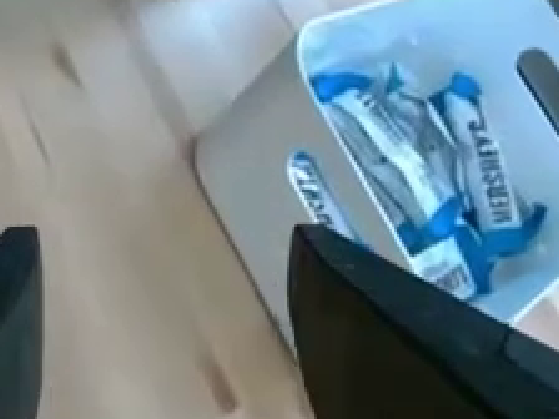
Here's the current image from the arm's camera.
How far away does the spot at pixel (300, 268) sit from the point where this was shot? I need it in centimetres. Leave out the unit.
10.8

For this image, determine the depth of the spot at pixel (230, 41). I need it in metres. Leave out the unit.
0.395

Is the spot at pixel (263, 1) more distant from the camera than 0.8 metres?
no

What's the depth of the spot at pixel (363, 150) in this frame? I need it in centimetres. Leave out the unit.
39.2

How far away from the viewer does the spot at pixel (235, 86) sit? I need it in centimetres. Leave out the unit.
38.6

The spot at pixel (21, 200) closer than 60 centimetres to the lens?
yes

